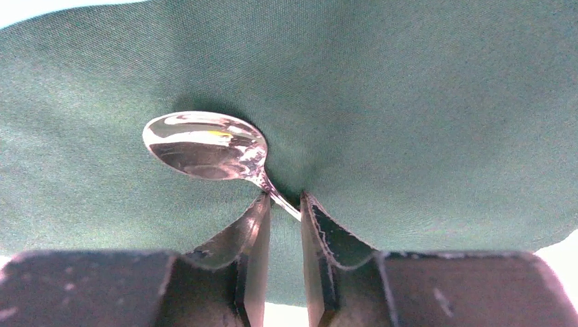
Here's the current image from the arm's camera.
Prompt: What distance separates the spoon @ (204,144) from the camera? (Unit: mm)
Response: 117 millimetres or so.

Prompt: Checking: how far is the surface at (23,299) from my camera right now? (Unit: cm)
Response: About 3.1 centimetres from the camera.

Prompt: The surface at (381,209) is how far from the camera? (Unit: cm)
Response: Roughly 16.7 centimetres from the viewpoint.

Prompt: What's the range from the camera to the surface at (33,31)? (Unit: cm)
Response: Roughly 8.6 centimetres from the viewpoint.

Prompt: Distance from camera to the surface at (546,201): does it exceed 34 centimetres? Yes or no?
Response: No

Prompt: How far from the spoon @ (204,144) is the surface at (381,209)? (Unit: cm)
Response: About 10.4 centimetres apart.

